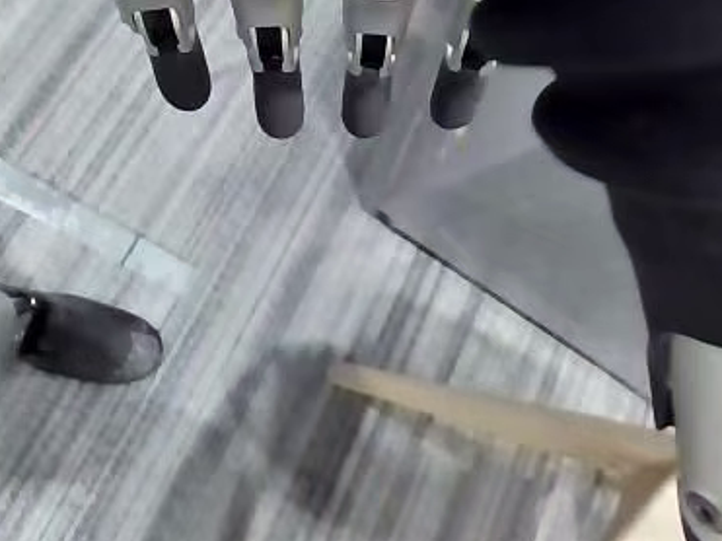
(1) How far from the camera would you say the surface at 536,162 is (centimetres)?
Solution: 43.3
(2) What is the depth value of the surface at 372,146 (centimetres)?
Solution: 66.8
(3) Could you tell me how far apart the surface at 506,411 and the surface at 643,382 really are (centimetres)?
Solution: 48.5
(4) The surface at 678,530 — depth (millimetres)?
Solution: 240
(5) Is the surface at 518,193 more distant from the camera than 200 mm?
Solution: yes
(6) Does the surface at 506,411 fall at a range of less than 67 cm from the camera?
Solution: yes
